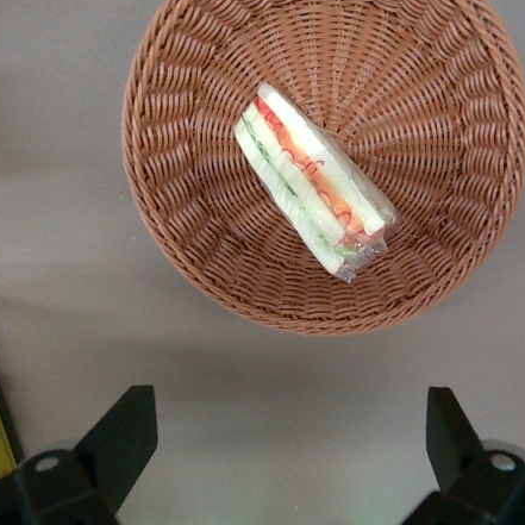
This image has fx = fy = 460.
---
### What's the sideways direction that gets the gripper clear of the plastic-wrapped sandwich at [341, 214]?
Left.

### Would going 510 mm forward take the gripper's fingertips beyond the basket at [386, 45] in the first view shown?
Yep.

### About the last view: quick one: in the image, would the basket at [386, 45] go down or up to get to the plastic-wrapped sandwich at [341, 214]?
Down.

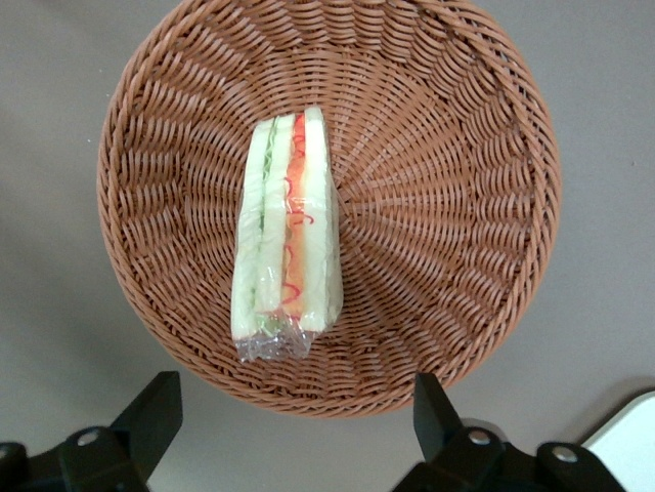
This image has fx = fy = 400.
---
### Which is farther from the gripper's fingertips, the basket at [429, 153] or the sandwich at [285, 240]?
The basket.

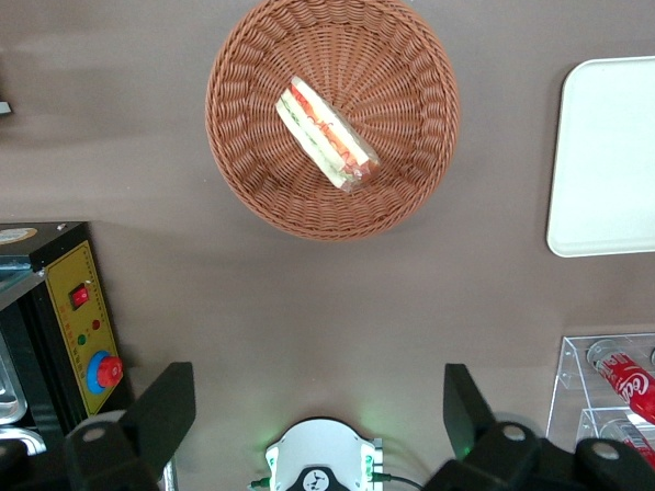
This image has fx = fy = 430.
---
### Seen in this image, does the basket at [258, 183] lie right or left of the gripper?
Left.

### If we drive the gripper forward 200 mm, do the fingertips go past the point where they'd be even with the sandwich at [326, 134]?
Nope.

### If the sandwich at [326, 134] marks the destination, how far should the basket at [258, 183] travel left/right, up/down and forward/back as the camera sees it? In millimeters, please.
Right 91 mm; up 43 mm; back 81 mm.

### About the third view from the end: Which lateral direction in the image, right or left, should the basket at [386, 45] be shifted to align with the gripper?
Left.

